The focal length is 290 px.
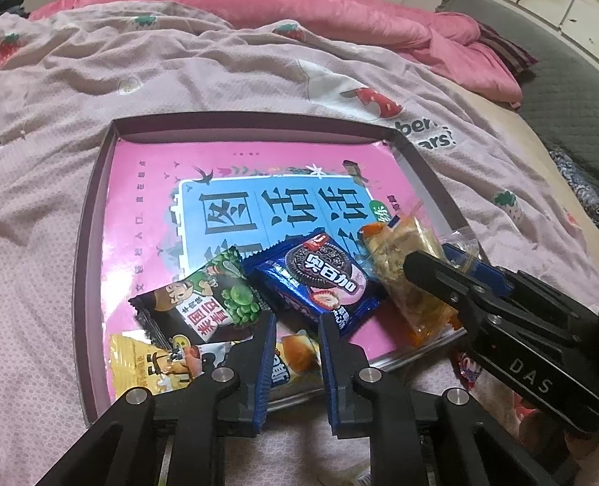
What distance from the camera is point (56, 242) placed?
0.145 meters

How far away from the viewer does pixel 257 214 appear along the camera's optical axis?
0.208 meters

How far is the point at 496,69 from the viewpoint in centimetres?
93.1

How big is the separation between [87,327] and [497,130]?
2.213ft

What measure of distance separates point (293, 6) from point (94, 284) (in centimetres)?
65.6

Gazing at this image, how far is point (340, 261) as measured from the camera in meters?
0.173

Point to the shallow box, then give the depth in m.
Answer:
[93, 254], 0.141 m

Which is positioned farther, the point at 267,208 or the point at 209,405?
the point at 267,208

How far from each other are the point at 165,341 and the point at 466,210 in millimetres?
321

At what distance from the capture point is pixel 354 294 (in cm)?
16.1

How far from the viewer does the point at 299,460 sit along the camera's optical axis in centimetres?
12.4

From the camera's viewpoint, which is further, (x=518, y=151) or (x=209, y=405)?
(x=518, y=151)

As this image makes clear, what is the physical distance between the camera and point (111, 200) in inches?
6.82

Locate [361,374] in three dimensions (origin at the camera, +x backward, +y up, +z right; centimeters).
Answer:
(-7.6, -3.8, 1.8)

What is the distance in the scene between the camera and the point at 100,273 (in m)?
0.144

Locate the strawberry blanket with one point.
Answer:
[51,124]

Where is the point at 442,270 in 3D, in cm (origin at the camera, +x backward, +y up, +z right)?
(-13.7, -1.4, 7.5)

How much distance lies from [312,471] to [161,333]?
11.2 cm

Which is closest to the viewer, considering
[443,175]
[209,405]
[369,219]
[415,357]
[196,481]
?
[196,481]

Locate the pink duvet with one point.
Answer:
[306,4]

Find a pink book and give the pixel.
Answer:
[144, 189]
